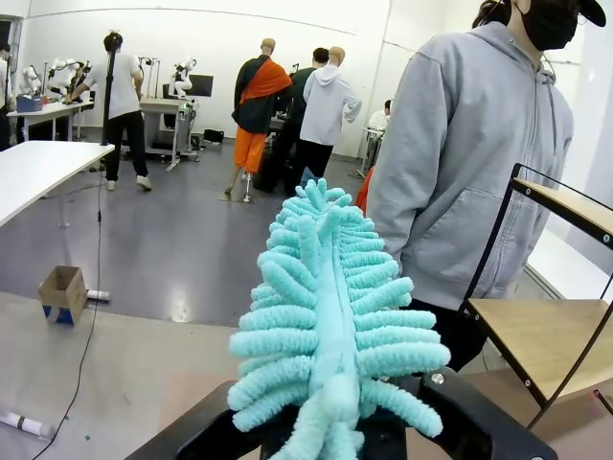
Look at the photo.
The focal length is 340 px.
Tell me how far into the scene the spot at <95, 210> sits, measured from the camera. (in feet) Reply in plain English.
10ft.
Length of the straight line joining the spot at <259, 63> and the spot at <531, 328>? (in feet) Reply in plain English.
About 11ft apart.
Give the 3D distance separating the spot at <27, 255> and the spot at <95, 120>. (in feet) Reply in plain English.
Best guess: 16ft.
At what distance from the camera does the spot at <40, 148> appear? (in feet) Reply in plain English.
Approximately 4ft.
